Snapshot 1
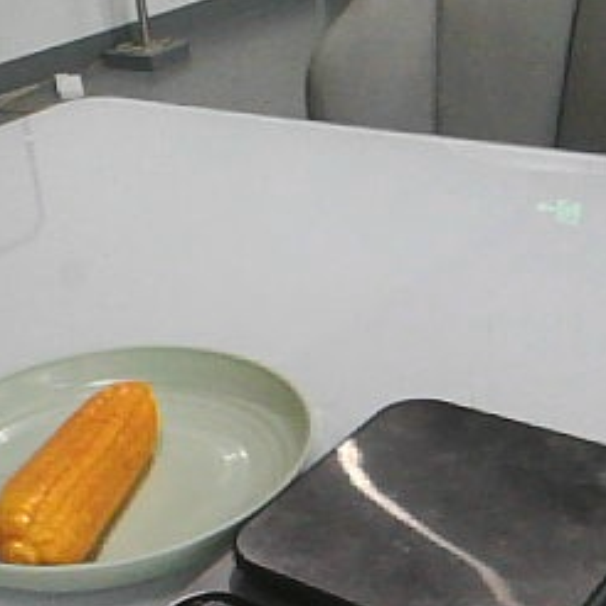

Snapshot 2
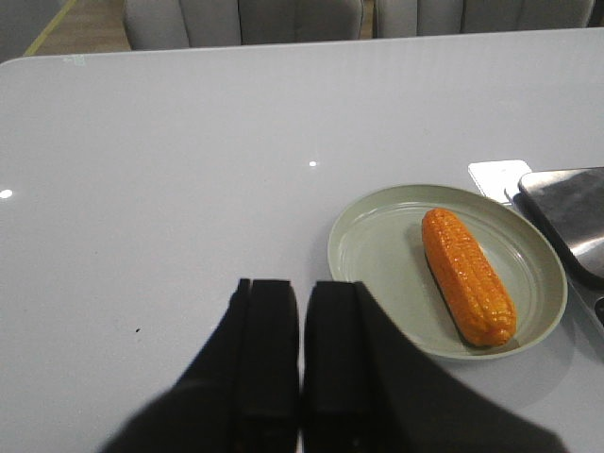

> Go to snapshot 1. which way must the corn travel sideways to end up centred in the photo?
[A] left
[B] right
[B]
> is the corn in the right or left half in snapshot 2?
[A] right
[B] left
[A]
